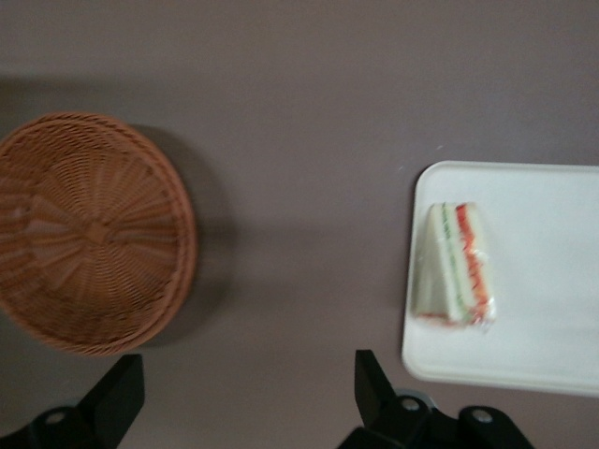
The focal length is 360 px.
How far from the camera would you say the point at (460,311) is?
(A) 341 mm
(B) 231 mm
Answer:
A
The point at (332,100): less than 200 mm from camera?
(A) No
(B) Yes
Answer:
A
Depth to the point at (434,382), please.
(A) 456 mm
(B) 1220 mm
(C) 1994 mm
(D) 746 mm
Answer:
A
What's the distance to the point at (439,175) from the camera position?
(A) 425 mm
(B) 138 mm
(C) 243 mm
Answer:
A
